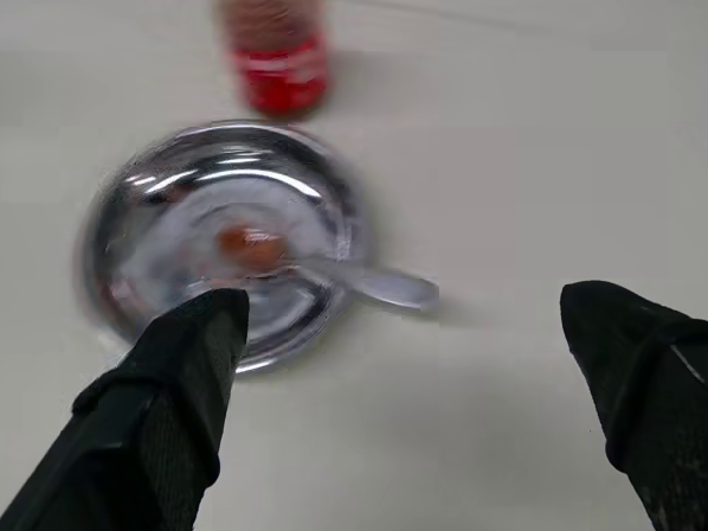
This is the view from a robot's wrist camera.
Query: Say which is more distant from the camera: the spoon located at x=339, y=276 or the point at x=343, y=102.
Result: point at x=343, y=102
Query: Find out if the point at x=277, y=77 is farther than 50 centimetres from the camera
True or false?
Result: false
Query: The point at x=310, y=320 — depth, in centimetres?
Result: 21.9
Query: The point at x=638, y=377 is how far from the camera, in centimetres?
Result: 7.0
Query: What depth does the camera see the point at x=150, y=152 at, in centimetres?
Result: 26.2
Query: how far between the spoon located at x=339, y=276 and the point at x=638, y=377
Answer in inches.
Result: 6.5
